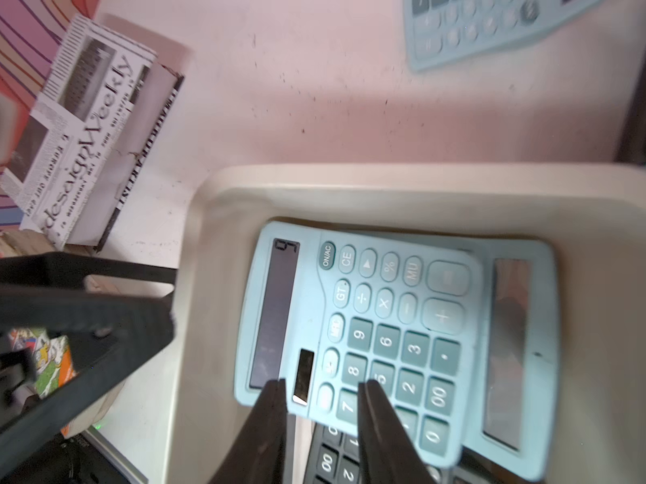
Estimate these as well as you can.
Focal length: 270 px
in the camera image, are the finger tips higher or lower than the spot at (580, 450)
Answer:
The finger tips are higher in the camera image.
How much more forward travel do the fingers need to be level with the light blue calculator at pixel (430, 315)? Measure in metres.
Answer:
That'd be 0.065 metres.
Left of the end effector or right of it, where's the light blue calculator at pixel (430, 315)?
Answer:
Right.
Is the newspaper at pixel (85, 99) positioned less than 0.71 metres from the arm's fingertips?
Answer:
Yes.
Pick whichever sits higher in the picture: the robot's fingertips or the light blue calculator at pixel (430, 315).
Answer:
The light blue calculator at pixel (430, 315) is higher in the picture.
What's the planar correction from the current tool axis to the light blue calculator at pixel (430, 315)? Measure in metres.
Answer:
It's 0.061 metres to the right and 0.022 metres down in the gripper's frame.
